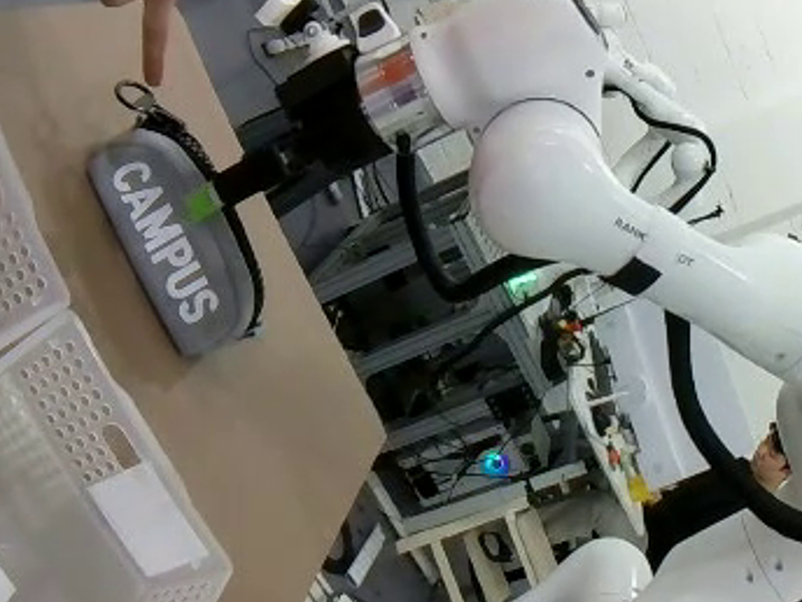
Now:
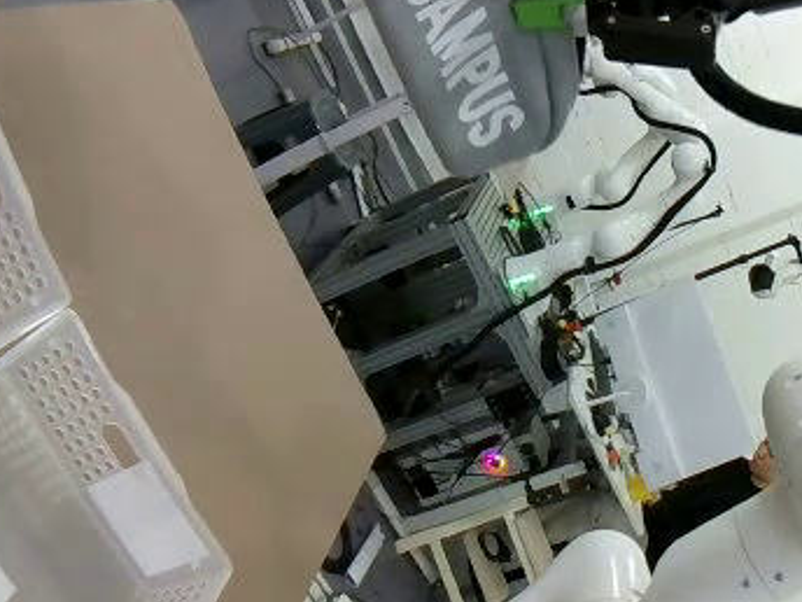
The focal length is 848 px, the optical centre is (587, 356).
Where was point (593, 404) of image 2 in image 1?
[593, 404]
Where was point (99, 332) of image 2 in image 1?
[99, 333]
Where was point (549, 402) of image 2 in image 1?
[549, 402]
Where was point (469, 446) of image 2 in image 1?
[470, 447]
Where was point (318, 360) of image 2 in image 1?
[318, 361]
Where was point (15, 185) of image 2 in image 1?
[15, 186]
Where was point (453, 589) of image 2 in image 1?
[454, 588]
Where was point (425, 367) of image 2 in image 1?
[426, 367]
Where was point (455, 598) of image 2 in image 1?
[456, 598]
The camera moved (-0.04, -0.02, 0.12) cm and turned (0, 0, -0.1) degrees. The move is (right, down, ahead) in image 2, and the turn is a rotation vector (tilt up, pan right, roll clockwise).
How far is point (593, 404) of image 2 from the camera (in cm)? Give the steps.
In image 1: (593, 404)
Lens distortion: small
Corrected for the turn = (593, 404) rotated by (0, 0, 0.1) degrees = (593, 404)
Disparity in x = 593 - 593 = 0 px, too small to triangulate
Depth ≈ 258.6 cm
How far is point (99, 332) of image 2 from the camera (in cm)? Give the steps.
In image 1: (99, 333)
Lens distortion: too large to triangulate
Depth ≈ 58.7 cm
